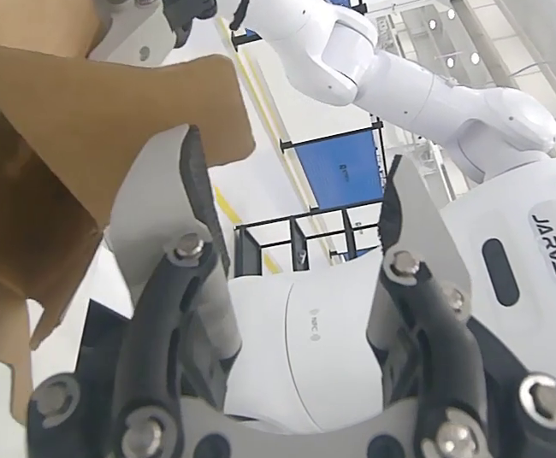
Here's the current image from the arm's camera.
<question>Could you estimate how far the spot at (x=283, y=256) is from the camera (meters)?</question>
<answer>Roughly 3.3 m.</answer>
<question>Compared with the spot at (x=275, y=410), is the spot at (x=235, y=173) closer to the camera? Write 1 for yes and 0 for no.</question>
<answer>0</answer>
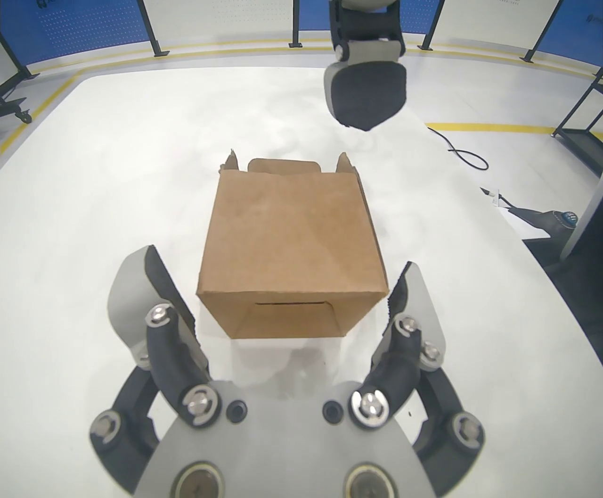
<question>Could you estimate how far the spot at (x=264, y=14) is from the camera (meters)?</question>
<answer>Roughly 2.1 m.</answer>
<question>Compared with the spot at (x=424, y=99), is the spot at (x=167, y=375) closer to the camera? Write 1 for yes and 0 for no.</question>
<answer>1</answer>
